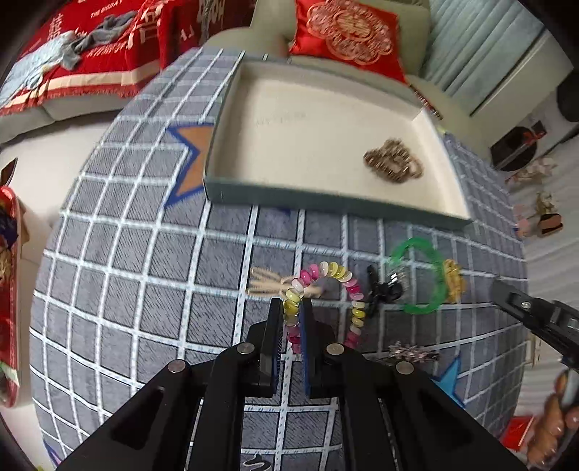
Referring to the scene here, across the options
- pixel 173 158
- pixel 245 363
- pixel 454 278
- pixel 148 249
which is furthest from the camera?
pixel 454 278

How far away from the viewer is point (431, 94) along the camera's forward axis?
58.1 cm

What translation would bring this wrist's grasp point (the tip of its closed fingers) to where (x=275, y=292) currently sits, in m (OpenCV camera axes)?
(-0.012, -0.002, 0.033)

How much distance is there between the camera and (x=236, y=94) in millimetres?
214

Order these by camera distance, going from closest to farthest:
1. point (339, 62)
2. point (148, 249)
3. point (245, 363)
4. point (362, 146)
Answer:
point (245, 363) < point (148, 249) < point (362, 146) < point (339, 62)

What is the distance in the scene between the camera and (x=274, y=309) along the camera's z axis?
0.108m

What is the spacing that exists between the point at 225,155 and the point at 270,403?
21.0 centimetres

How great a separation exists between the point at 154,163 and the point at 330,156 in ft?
0.579

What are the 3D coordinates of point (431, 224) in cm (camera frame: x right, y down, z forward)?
(15.7, -2.6, 21.5)

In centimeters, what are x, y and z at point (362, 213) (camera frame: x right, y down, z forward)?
(6.4, -3.1, 19.4)

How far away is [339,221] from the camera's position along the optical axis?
0.195 meters

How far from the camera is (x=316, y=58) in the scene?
495 millimetres

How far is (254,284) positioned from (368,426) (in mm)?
130

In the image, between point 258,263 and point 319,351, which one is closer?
point 319,351

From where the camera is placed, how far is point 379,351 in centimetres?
16.6

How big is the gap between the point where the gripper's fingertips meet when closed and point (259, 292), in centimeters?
3.8

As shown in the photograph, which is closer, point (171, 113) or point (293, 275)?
point (293, 275)

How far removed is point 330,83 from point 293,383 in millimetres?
351

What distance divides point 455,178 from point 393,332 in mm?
217

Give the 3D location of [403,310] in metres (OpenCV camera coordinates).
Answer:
(0.103, 0.058, 0.183)

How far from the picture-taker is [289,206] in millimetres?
182

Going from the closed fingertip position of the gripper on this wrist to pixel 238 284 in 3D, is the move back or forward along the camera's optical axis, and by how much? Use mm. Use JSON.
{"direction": "forward", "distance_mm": 28}

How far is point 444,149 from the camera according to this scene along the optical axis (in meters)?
0.243

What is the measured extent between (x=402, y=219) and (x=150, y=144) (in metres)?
0.271

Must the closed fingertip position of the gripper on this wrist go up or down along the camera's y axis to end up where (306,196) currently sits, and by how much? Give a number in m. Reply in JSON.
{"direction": "up", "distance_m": 0.073}

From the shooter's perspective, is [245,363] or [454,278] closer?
[245,363]

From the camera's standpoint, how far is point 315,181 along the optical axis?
198mm
